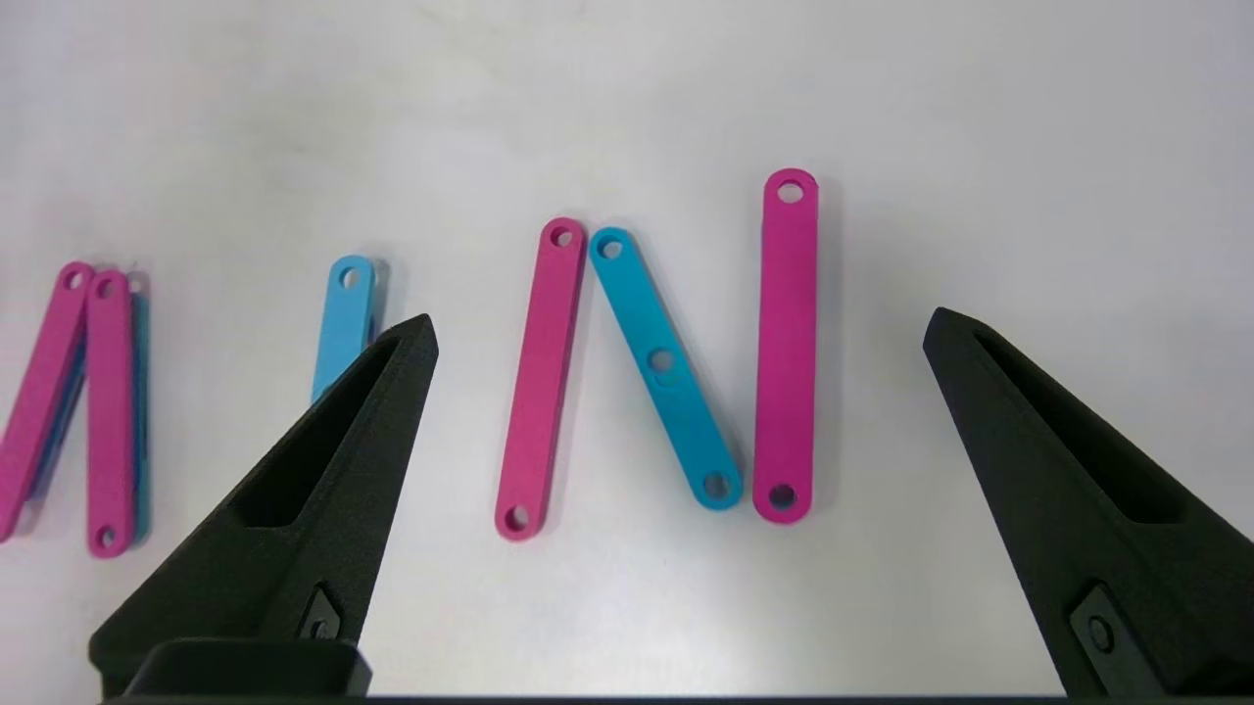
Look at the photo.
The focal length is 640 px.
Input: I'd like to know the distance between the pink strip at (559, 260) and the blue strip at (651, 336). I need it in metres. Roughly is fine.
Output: roughly 0.05 metres
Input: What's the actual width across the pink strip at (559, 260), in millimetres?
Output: That'd be about 19 millimetres.
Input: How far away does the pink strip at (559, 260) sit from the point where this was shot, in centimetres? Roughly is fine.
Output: Estimated at 25 centimetres.
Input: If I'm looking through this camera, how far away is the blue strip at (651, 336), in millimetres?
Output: Roughly 241 millimetres from the viewpoint.
